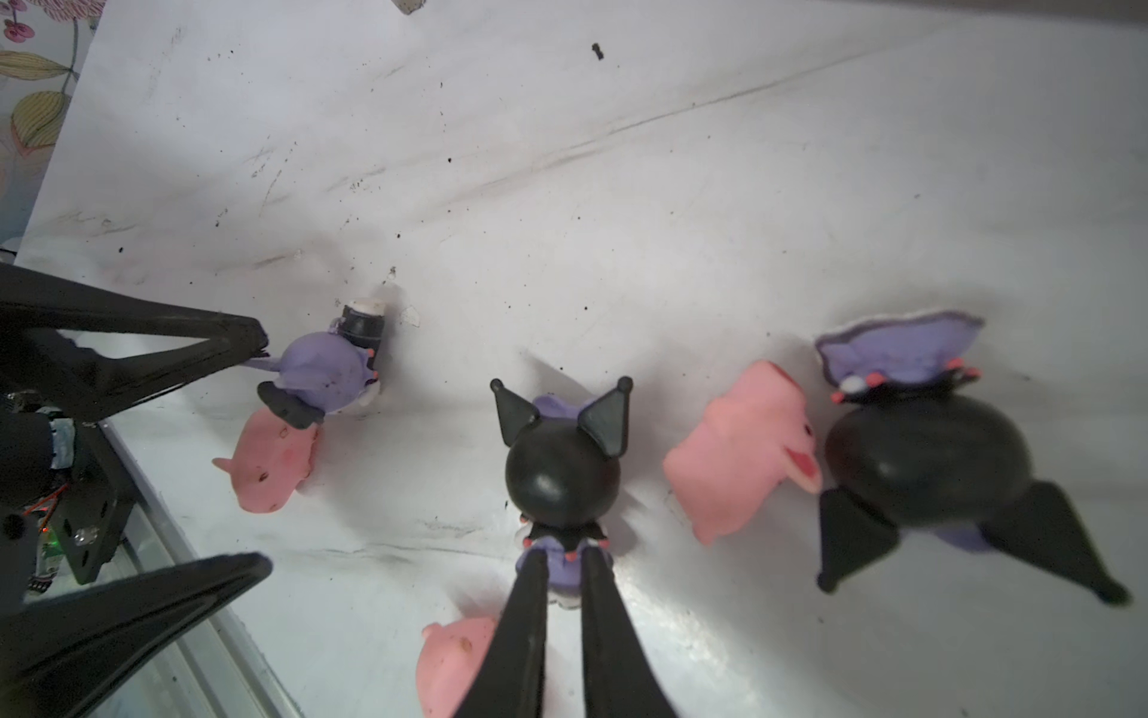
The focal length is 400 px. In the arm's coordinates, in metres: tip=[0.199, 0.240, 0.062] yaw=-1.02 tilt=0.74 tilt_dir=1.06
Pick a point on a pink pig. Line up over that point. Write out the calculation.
Pink pig: pixel (751, 442)
Where the gripper would land: (599, 528)
Error right in the picture ≈ 0.045 m
Error up in the picture ≈ 0.027 m
Picture right, in the arm's axes = (cos(yaw), sin(yaw)) = (cos(-1.02), sin(-1.02)) = (0.523, -0.852)
Picture up, in the arm's axes = (-sin(yaw), cos(yaw)) = (0.852, 0.523)
Move = error right × picture right + error up × picture up = 0.045 × (0.523, -0.852) + 0.027 × (0.852, 0.523) = (0.047, -0.024) m
New position = tip + move = (0.199, 0.240) + (0.047, -0.024) = (0.246, 0.216) m
Length of the move = √(0.047² + (-0.024)²) = 0.053 m
Lined up already (within 0.02 m)? 0.053 ≥ 0.02, so no
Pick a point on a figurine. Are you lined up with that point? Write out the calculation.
Figurine: pixel (324, 367)
Where the gripper would land: (599, 528)
Error right in the picture ≈ -0.110 m
Error up in the picture ≈ 0.051 m
Picture right, in the arm's axes = (cos(yaw), sin(yaw)) = (cos(-1.02), sin(-1.02)) = (0.523, -0.852)
Picture up, in the arm's axes = (-sin(yaw), cos(yaw)) = (0.852, 0.523)
Move = error right × picture right + error up × picture up = -0.110 × (0.523, -0.852) + 0.051 × (0.852, 0.523) = (-0.014, 0.120) m
New position = tip + move = (0.199, 0.240) + (-0.014, 0.120) = (0.185, 0.360) m
Length of the move = √((-0.014)² + 0.120²) = 0.121 m
Lined up (within 0.02 m)? 0.121 ≥ 0.02, so no
